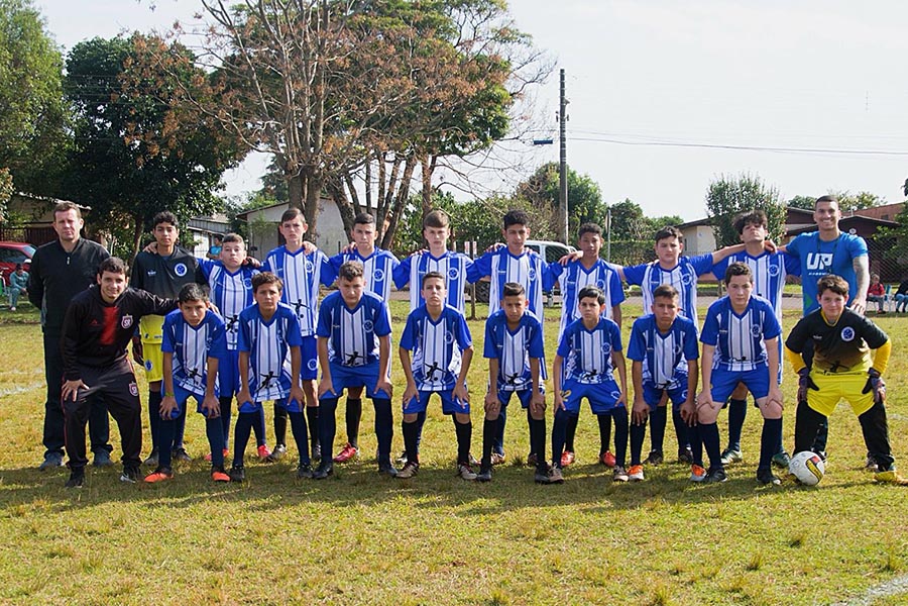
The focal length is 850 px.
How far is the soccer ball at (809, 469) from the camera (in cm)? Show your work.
Endpoints: (788, 468), (825, 468)
Real span ≈ 25.3 cm
Span in pixels = 825 − 788 = 37 px
Distance = focal length × real span ÷ span in pixels = 850 × 25.3 ÷ 37 = 581.2 cm
